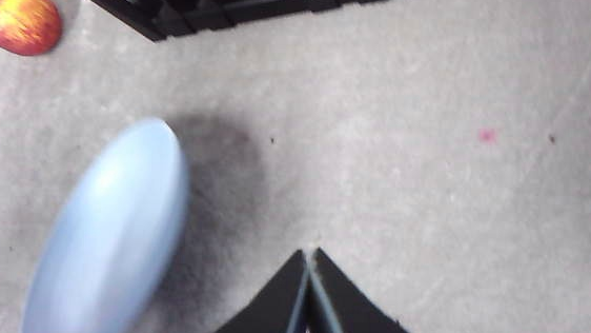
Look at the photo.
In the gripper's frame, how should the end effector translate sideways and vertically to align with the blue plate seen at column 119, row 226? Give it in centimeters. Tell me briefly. It's 14.8 centimetres to the left and 10.1 centimetres down.
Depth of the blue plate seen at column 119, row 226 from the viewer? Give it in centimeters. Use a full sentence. The distance between the lens and the blue plate is 36.7 centimetres.
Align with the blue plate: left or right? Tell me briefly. Measured against the claw, the blue plate lies left.
